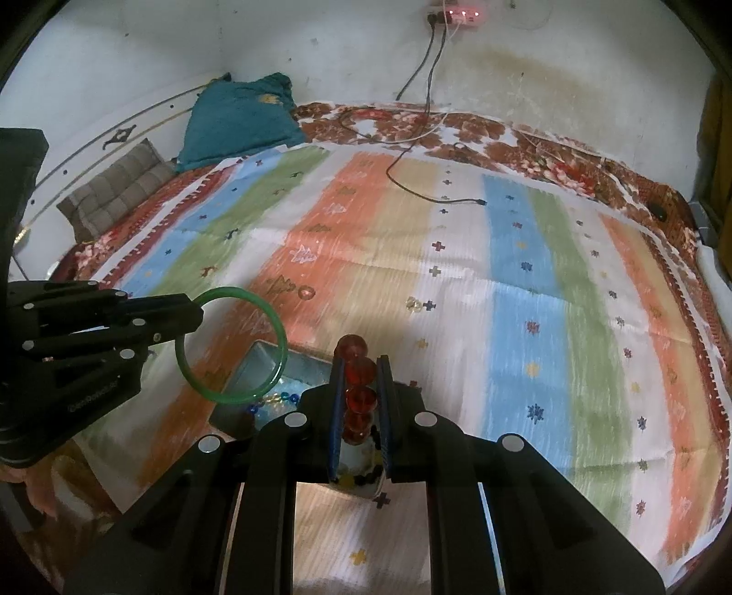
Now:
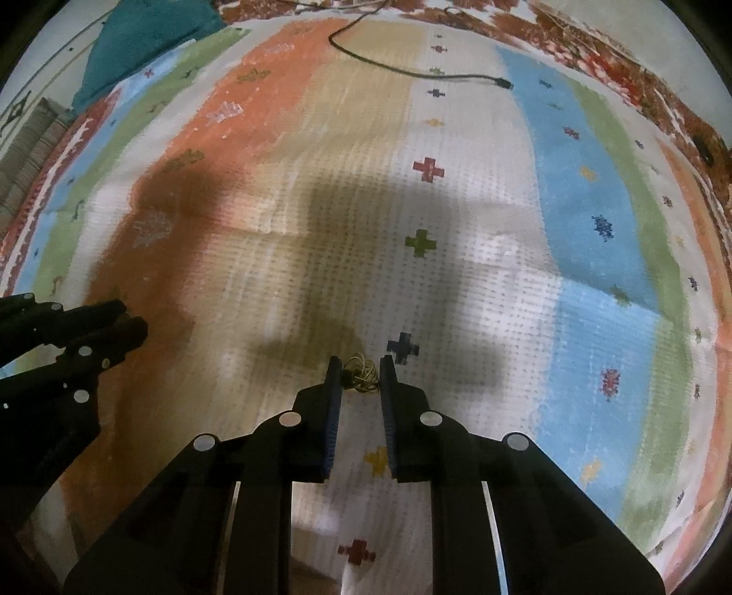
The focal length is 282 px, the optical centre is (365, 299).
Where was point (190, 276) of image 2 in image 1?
[333, 276]
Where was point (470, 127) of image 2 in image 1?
[458, 229]
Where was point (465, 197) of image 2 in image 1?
[453, 257]
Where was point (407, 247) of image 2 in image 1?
[429, 273]
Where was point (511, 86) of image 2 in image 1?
[485, 203]
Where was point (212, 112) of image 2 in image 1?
[327, 207]
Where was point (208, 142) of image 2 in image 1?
[330, 223]
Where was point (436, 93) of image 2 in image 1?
[443, 211]
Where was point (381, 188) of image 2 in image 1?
[418, 253]
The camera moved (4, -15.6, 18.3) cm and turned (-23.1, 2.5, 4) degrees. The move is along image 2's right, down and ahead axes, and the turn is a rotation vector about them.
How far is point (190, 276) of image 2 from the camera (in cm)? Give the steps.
In image 1: (333, 276)
Lens distortion: too large to triangulate
Depth ≈ 14.6 cm
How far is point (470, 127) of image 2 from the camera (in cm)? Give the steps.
In image 1: (458, 229)
Lens distortion: too large to triangulate
Depth ≈ 17.8 cm
